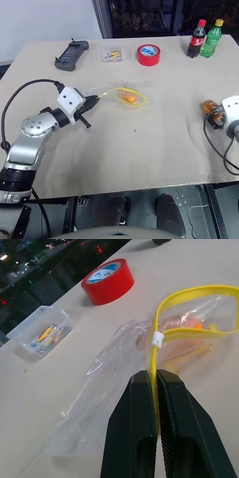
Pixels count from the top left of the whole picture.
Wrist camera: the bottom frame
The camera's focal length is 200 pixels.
- lens-to-surface at (50, 453) distance: 0.203 m
- sensor-to-surface at (136, 289) distance: 0.388 m
- depth of the surface at (108, 338): 0.303 m
